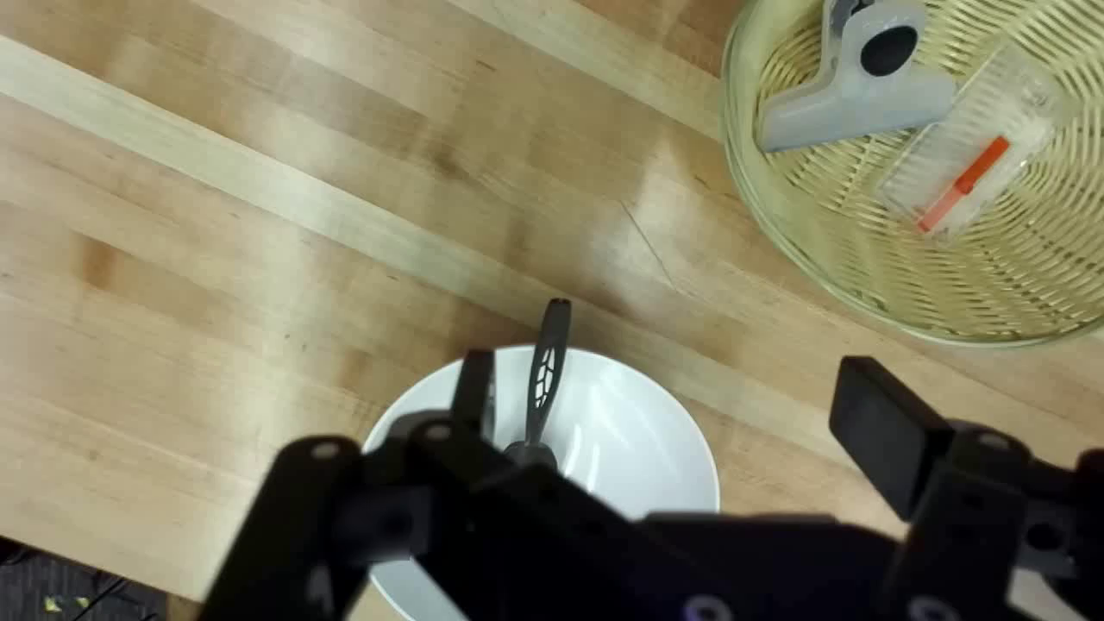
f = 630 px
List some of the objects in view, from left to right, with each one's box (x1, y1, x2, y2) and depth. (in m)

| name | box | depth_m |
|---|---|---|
| white bowl | [365, 345, 719, 621] | 0.348 |
| wicker basket | [723, 0, 1104, 347] | 0.321 |
| clear plastic box | [876, 41, 1071, 242] | 0.308 |

